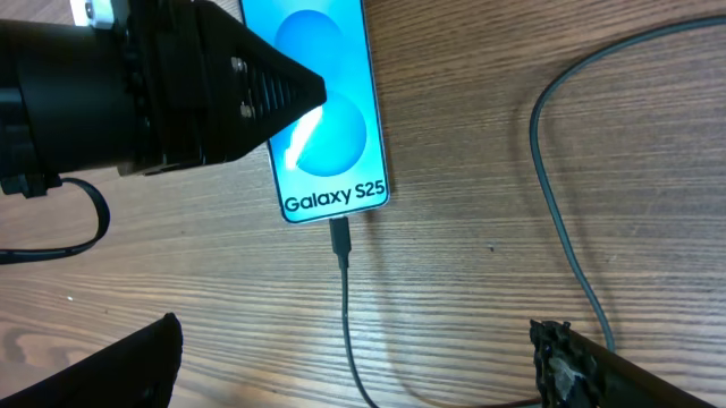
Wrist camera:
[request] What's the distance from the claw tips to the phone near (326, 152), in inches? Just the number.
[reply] 5.5
